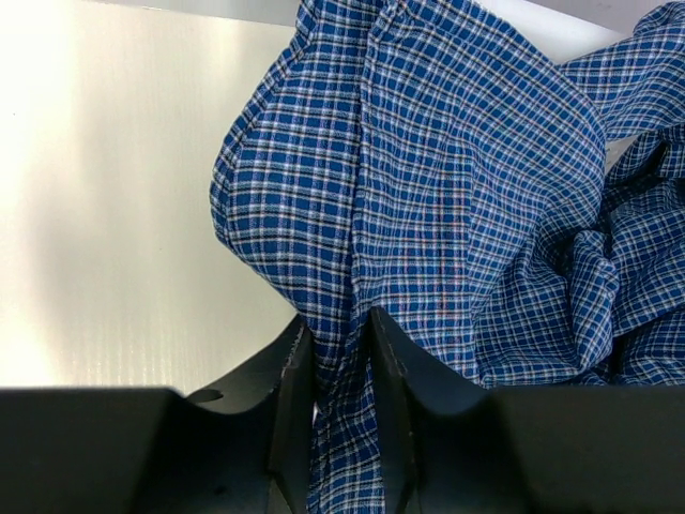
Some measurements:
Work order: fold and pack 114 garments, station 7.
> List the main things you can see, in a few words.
Checked fabric, pale surface, dark gripper fingers
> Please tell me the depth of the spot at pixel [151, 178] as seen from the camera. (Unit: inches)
~8.7 in
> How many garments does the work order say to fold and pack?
The work order says to fold and pack 114 garments.
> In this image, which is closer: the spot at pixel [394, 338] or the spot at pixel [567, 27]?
the spot at pixel [394, 338]
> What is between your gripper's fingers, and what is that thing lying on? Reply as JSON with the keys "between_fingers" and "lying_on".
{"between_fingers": "checked fabric", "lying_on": "pale surface"}
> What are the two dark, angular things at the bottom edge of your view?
Your gripper's fingers
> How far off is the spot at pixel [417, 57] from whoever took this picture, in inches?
~6.1 in
